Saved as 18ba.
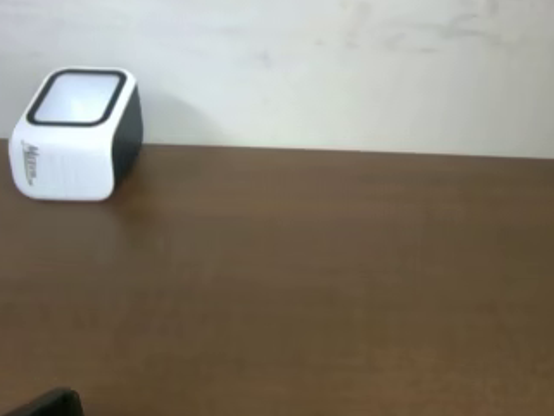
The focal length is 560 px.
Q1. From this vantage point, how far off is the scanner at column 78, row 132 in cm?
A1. The distance between the lens and the scanner at column 78, row 132 is 51.8 cm.

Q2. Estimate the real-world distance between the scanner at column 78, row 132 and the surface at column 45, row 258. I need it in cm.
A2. The distance of the scanner at column 78, row 132 from the surface at column 45, row 258 is about 12.1 cm.

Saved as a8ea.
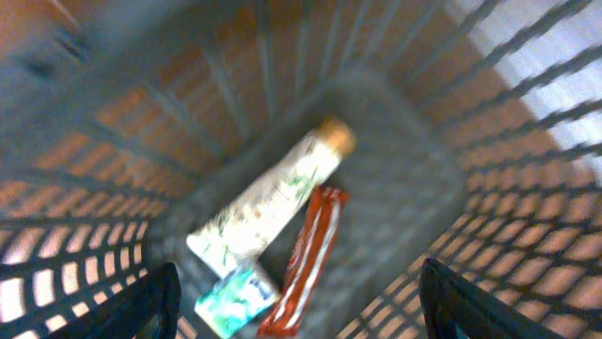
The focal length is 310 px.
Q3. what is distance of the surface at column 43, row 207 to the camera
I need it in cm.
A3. The surface at column 43, row 207 sits 19.5 cm from the camera.

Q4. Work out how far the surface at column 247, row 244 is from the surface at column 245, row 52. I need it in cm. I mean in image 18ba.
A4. The vector from the surface at column 247, row 244 to the surface at column 245, row 52 has a length of 23.1 cm.

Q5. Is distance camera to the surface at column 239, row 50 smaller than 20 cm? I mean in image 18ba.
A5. nope

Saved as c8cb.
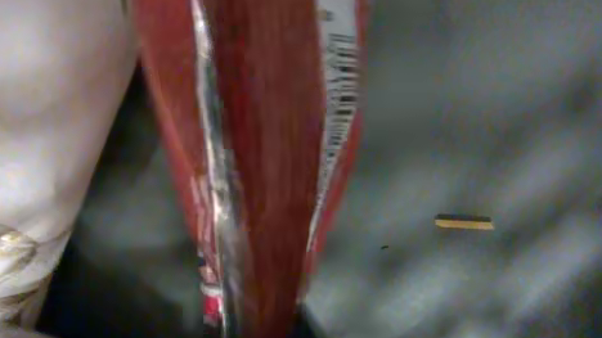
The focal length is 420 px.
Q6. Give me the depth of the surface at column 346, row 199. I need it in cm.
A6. The range from the camera to the surface at column 346, row 199 is 10.0 cm.

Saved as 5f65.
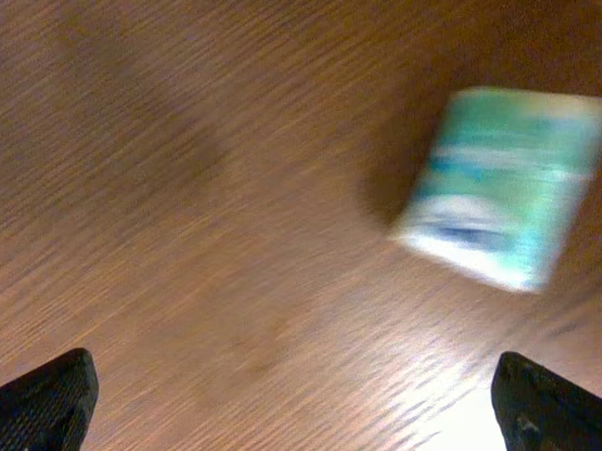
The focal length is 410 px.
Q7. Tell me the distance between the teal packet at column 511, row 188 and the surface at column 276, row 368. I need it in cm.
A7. distance from the teal packet at column 511, row 188 to the surface at column 276, row 368 is roughly 13.0 cm

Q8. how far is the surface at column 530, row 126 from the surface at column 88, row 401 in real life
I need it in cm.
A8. The surface at column 88, row 401 and the surface at column 530, row 126 sit about 18.3 cm from each other.

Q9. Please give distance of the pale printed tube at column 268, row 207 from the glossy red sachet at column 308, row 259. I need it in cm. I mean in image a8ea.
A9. The straight-line distance between the pale printed tube at column 268, row 207 and the glossy red sachet at column 308, row 259 is 7.3 cm.

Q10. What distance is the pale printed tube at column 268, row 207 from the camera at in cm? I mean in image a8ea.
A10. The image puts the pale printed tube at column 268, row 207 at a depth of 33.8 cm.

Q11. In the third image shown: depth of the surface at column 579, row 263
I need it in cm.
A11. The range from the camera to the surface at column 579, row 263 is 10.7 cm.

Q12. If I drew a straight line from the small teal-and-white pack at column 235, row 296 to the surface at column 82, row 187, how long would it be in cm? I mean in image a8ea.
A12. The Euclidean distance from the small teal-and-white pack at column 235, row 296 to the surface at column 82, row 187 measures 18.1 cm.

